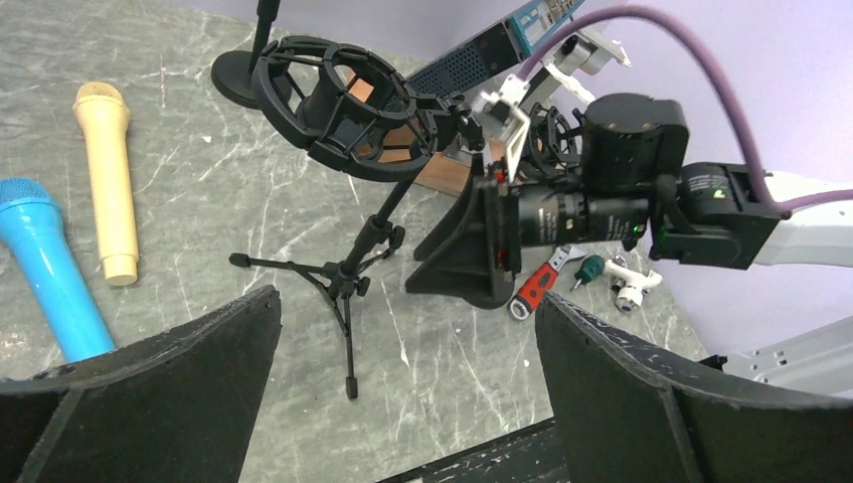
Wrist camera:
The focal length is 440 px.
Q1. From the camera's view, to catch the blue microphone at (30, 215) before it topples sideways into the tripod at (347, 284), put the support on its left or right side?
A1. Right

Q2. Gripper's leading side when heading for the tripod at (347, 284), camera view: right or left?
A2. Left

